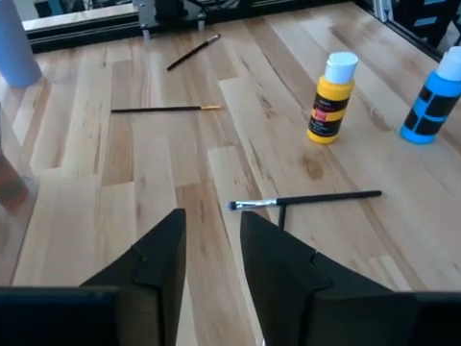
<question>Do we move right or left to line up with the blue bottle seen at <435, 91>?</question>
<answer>right</answer>
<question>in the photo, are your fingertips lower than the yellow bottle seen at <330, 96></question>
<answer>yes</answer>
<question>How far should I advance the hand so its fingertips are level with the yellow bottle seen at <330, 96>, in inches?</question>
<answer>9.0 inches</answer>
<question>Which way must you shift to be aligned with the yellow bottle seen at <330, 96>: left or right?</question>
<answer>right</answer>
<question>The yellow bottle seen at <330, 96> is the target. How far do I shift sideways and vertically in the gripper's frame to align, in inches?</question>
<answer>right by 5.3 inches; up by 0.9 inches</answer>
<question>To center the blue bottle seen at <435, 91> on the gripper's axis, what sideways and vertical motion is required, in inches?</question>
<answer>right by 9.2 inches; up by 1.2 inches</answer>
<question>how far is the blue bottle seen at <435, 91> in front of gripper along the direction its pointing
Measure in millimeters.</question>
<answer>218 millimeters</answer>
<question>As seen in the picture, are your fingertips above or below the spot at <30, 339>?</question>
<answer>above</answer>
